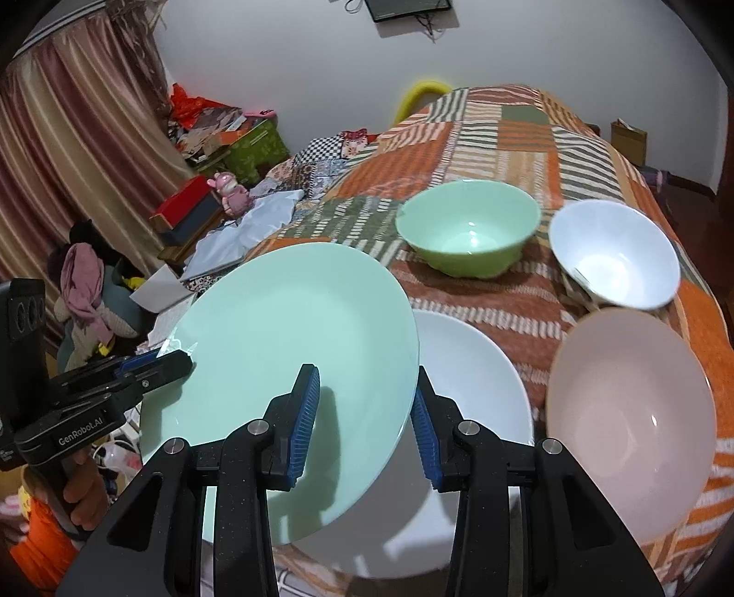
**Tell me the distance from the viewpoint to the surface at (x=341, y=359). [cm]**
13.4

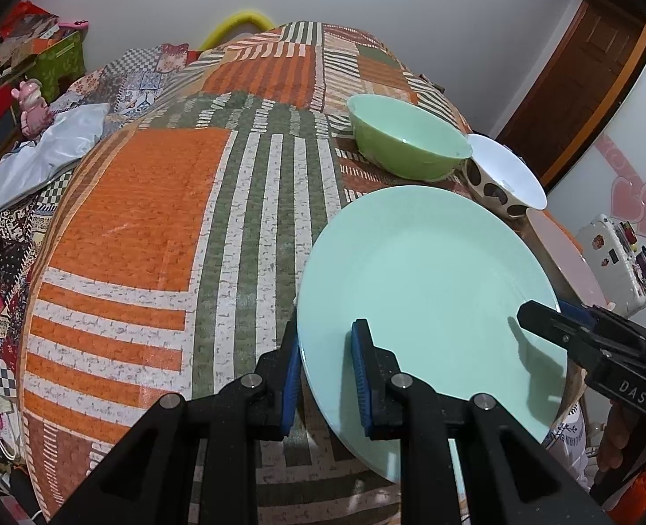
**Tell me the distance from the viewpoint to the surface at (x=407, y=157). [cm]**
22.2

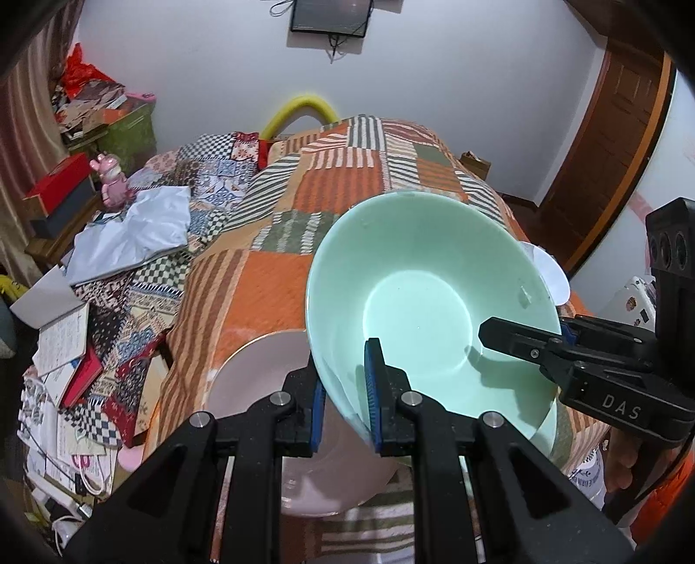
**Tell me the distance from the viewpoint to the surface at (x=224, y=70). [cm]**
102.9

